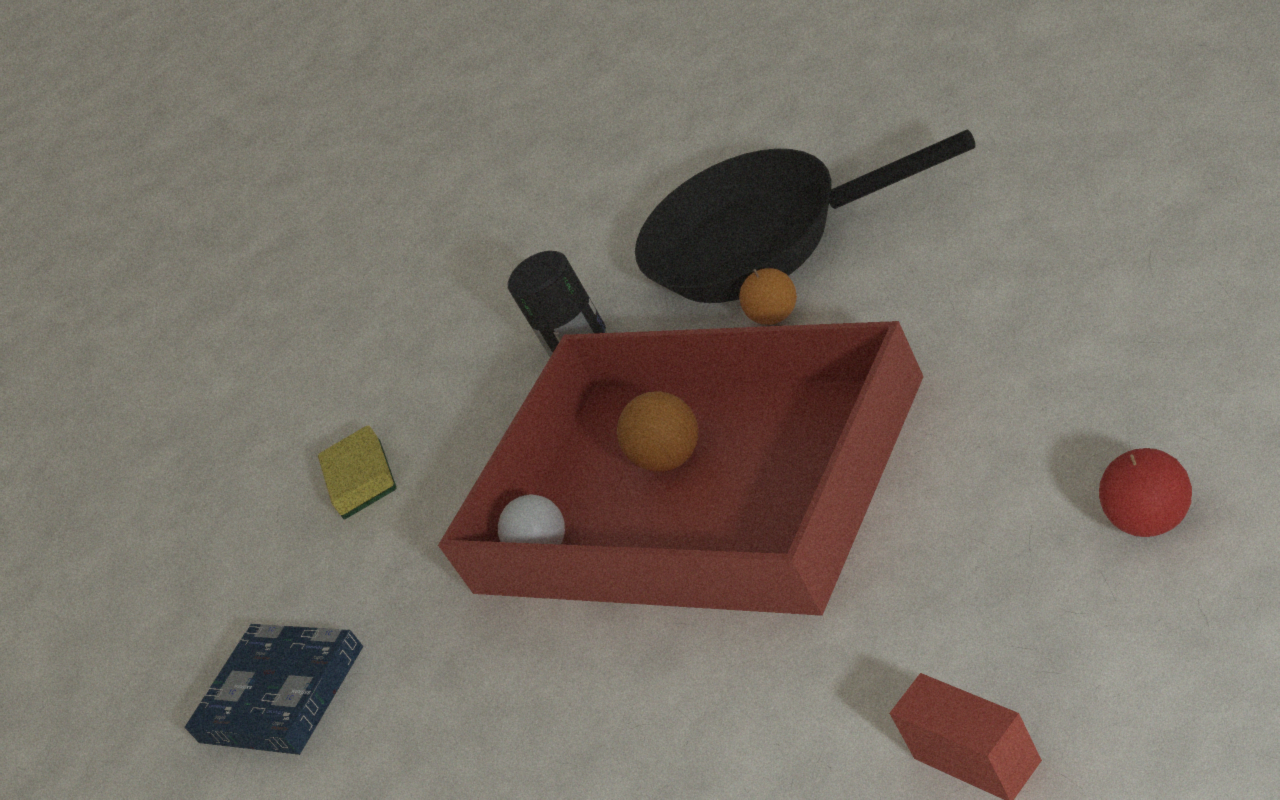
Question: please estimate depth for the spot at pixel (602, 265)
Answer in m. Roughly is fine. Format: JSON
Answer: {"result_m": 2.2}

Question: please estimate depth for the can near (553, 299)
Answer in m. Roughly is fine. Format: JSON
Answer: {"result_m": 2.0}

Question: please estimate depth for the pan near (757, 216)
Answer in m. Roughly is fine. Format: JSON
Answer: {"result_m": 2.1}

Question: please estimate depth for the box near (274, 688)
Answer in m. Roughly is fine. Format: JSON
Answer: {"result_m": 1.8}

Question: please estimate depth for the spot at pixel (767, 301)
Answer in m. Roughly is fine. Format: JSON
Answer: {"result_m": 1.9}

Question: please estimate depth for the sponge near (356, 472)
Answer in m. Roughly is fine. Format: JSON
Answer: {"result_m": 2.0}

